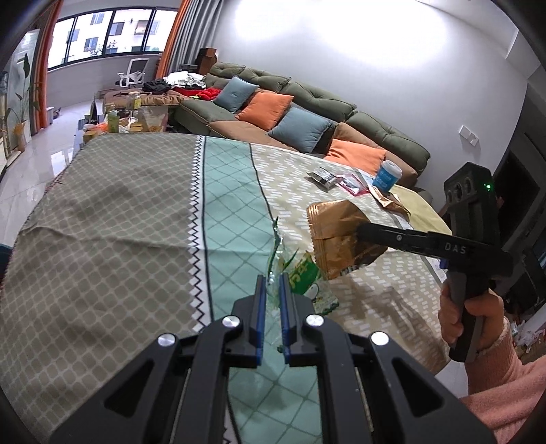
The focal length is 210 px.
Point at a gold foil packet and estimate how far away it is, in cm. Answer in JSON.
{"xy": [334, 221], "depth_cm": 20.2}
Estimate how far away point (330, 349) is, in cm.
6.1
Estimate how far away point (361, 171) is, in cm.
50.2
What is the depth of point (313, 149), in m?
1.456
